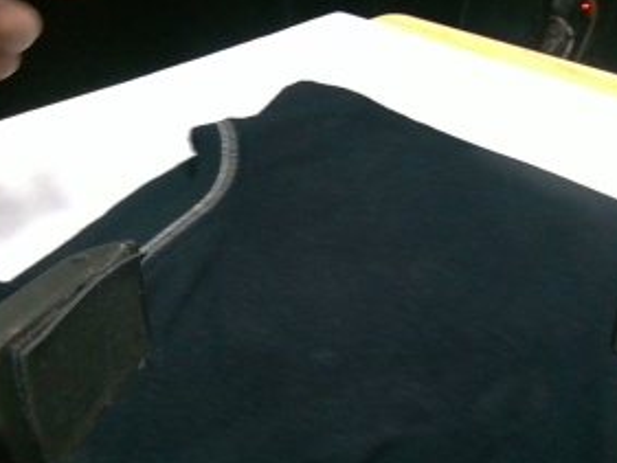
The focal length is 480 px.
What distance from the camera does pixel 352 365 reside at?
19.1cm

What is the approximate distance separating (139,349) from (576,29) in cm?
202.2

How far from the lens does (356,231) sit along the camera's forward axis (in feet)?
0.831

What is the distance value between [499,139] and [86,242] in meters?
0.273

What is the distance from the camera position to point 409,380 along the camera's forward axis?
0.184 metres

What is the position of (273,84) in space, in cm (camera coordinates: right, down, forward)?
(-2.9, -12.7, 41.8)

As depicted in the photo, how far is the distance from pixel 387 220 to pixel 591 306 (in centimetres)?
10.7

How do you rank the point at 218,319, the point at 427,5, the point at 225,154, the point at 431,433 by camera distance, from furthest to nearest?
the point at 427,5 > the point at 225,154 > the point at 218,319 > the point at 431,433

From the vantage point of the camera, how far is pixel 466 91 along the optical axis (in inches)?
15.39

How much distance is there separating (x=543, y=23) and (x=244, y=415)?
1.828 metres

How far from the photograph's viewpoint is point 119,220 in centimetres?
27.8

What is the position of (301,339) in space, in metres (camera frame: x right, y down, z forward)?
(-0.002, 0.046, 0.204)

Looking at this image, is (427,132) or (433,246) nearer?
(433,246)

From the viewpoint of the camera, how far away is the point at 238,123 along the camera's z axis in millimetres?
314

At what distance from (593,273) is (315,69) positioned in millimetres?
307

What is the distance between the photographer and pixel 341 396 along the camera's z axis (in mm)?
181

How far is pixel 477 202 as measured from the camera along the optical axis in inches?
10.23

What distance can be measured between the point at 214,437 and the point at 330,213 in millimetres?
134

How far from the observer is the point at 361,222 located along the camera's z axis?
25.9 centimetres

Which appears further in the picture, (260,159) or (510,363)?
(260,159)

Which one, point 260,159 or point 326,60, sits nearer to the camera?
point 260,159

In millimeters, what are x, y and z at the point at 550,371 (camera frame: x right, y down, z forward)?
(96, 56, 182)

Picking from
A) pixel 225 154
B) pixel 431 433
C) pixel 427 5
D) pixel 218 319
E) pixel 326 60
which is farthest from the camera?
pixel 427 5
